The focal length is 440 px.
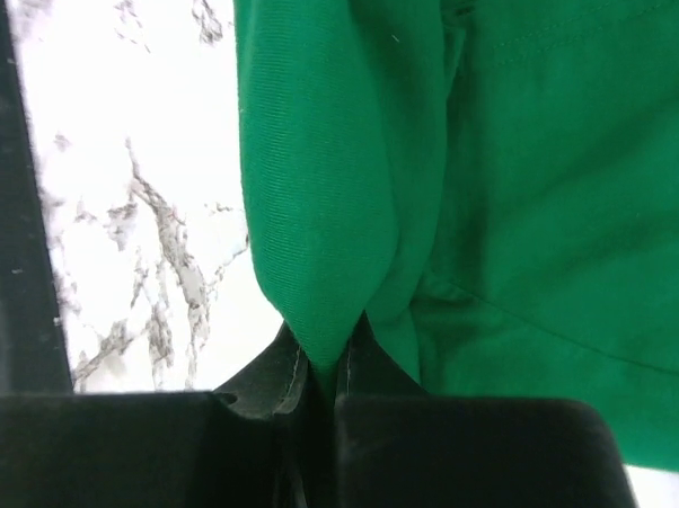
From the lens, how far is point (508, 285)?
160 mm

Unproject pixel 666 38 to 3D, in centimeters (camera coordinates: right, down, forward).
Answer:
(10.4, -6.9, 13.7)

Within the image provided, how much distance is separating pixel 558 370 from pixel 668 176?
0.075 meters

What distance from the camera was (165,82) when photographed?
0.205m

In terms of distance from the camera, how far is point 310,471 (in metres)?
0.095

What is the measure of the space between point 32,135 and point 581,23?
0.256m

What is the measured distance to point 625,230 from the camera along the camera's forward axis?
0.146m

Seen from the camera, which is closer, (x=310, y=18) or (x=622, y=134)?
(x=310, y=18)

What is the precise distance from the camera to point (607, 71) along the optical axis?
0.142m

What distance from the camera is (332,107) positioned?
0.095 meters

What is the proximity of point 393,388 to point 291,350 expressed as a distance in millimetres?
31

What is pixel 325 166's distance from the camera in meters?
0.095

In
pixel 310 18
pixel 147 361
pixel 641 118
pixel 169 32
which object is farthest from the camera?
pixel 147 361

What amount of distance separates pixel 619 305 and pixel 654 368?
0.026 meters

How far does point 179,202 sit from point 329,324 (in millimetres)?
138

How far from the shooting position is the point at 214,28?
7.65 inches

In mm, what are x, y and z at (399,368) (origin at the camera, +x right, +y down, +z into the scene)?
(13, 24, 91)

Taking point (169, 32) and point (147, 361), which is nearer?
point (169, 32)

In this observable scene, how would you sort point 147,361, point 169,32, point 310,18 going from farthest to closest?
point 147,361
point 169,32
point 310,18

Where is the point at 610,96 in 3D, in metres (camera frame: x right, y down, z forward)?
(0.089, -0.052, 0.142)

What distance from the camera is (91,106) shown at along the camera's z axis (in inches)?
8.62

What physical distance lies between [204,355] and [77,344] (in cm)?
8.0

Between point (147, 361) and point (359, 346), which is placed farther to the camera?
point (147, 361)
